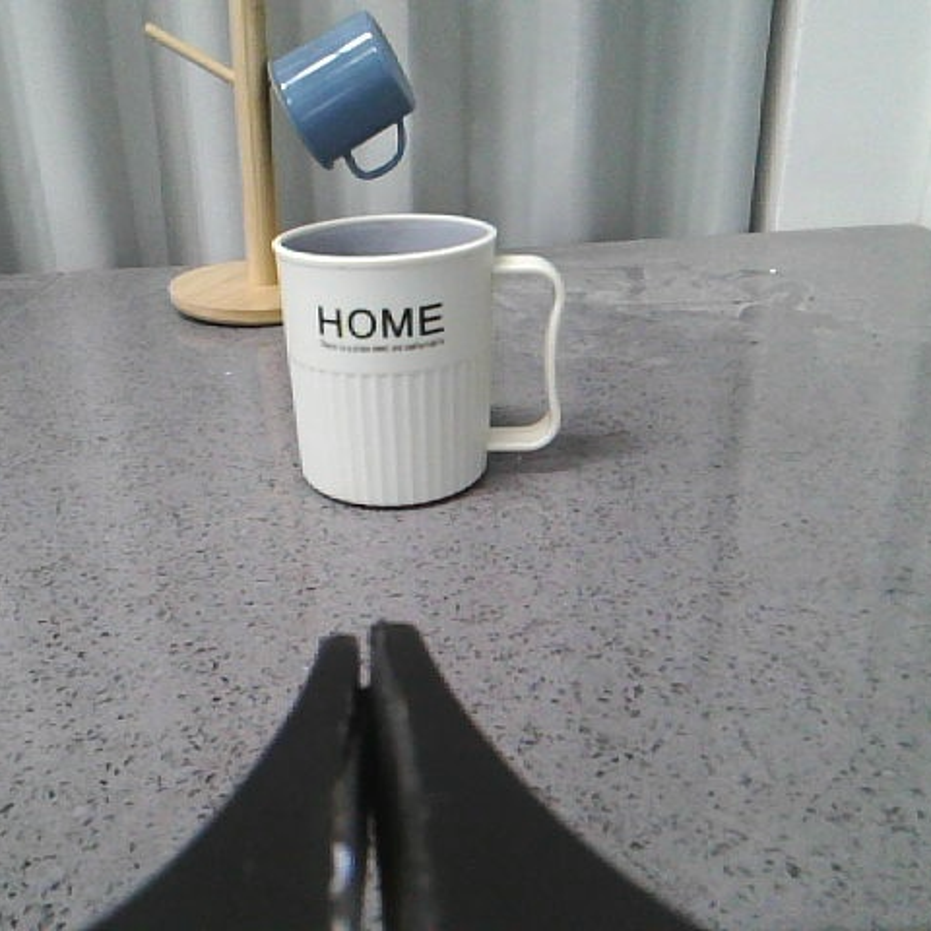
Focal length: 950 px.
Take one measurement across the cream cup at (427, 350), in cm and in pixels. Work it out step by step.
Actual size ≈ 11.9 cm
Endpoints: (413, 214), (444, 500)
Size in pixels = √((444 − 413)² + (500 − 214)²) = 288 px
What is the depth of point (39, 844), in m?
0.219
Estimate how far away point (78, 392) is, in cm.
49.9
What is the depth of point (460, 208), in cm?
78.9
